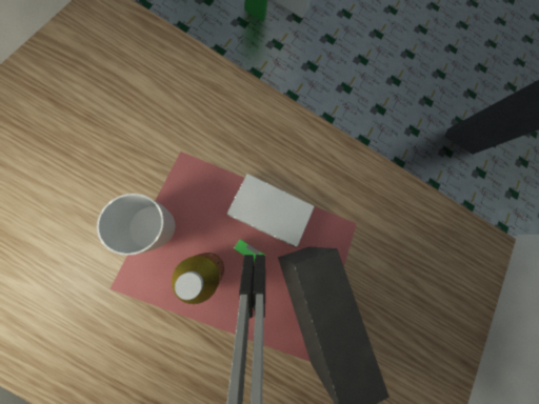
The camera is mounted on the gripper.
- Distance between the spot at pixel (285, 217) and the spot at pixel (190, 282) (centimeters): 20.9
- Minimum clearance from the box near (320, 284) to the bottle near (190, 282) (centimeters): 10.2
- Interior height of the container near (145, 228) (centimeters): 8.0
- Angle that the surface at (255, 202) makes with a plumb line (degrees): 90
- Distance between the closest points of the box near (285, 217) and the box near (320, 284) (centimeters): 0.9
